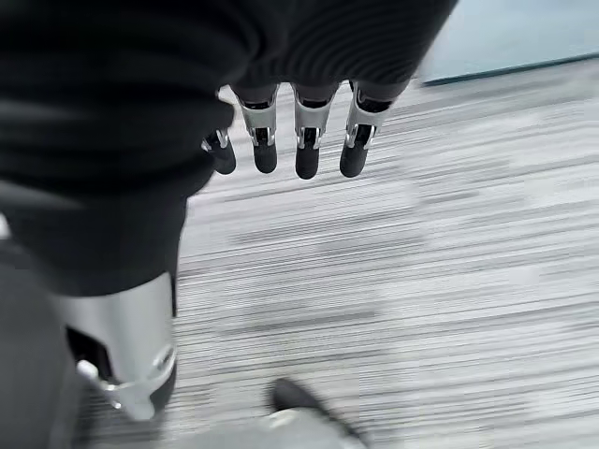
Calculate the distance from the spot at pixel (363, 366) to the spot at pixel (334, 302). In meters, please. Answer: The real-world distance between the spot at pixel (363, 366) and the spot at pixel (334, 302) is approximately 0.129 m.
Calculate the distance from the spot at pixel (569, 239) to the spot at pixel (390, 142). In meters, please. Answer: The real-world distance between the spot at pixel (569, 239) and the spot at pixel (390, 142) is approximately 0.435 m.
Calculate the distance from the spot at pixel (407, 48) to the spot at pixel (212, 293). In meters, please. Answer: The real-world distance between the spot at pixel (407, 48) and the spot at pixel (212, 293) is approximately 0.638 m.
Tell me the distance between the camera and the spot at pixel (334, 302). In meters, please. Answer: Along the camera's viewing axis, the spot at pixel (334, 302) is 0.615 m out.
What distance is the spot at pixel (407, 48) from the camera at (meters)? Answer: Along the camera's viewing axis, the spot at pixel (407, 48) is 0.070 m out.
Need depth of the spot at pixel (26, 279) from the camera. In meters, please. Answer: The depth of the spot at pixel (26, 279) is 0.314 m.
